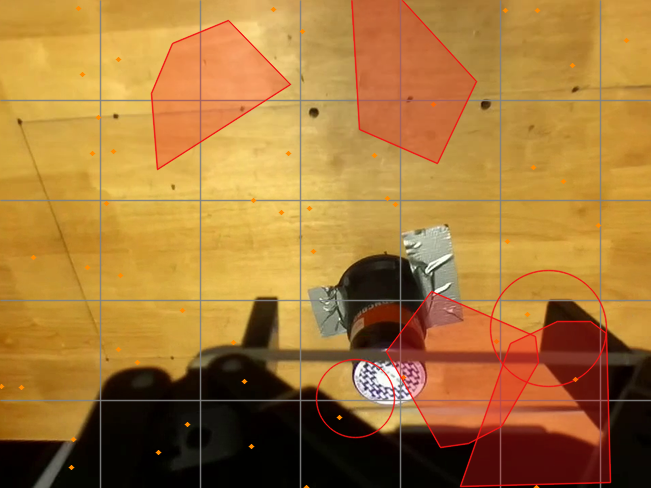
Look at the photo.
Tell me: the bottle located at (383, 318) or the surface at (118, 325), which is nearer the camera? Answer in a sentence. Between the bottle located at (383, 318) and the surface at (118, 325), the one that comes first in depth is the bottle located at (383, 318).
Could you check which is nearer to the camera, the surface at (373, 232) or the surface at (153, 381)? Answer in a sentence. Measured from the camera, the closer of the surface at (373, 232) and the surface at (153, 381) is the surface at (153, 381).
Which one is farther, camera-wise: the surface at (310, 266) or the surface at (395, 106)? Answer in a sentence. Checking the surface at (310, 266) against the surface at (395, 106), the farther from the camera turns out to be the surface at (310, 266).
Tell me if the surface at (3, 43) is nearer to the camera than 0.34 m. no
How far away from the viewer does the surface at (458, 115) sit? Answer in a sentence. Relative to the camera, the surface at (458, 115) sits at a depth of 0.471 m.
